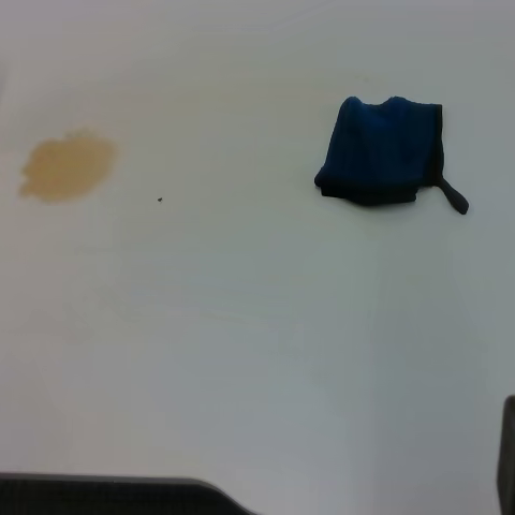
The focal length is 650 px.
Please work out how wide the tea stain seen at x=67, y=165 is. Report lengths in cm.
About 8.8 centimetres, judging by the image.
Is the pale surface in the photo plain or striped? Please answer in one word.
Plain
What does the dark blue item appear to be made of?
The dark blue item appears to be made of fabric.
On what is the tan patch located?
The tan patch is on the pale, whitish surface.
